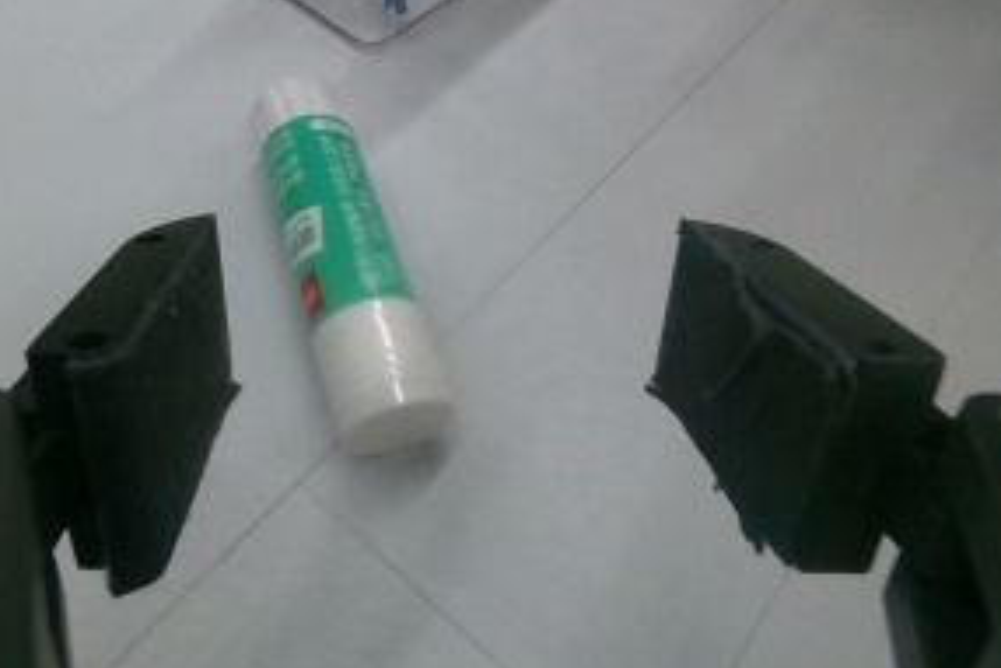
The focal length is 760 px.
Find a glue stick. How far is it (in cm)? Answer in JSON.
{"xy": [376, 358], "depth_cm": 15.6}
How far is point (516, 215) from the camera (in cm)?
20.7
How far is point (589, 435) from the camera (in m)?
0.18
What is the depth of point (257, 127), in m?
0.20
